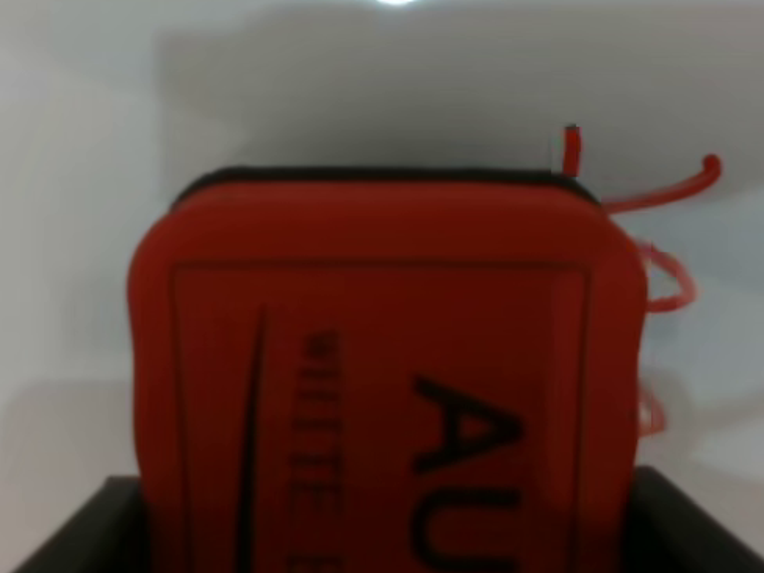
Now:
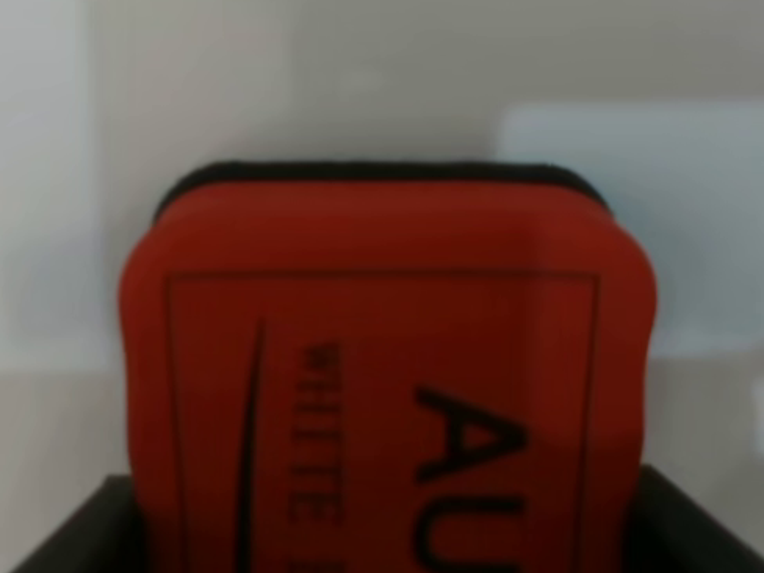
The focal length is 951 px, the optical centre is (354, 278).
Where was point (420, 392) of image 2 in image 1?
moved
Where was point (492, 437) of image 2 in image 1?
moved
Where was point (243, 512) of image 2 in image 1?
moved
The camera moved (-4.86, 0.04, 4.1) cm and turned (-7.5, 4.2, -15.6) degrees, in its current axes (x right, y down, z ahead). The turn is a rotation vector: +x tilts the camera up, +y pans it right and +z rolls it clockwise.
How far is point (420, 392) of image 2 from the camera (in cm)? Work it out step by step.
In image 1: it moved, so can't triangulate
Depth: about 11.2 cm
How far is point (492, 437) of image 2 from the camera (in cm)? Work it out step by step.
In image 1: it moved, so can't triangulate
Depth: about 11.3 cm
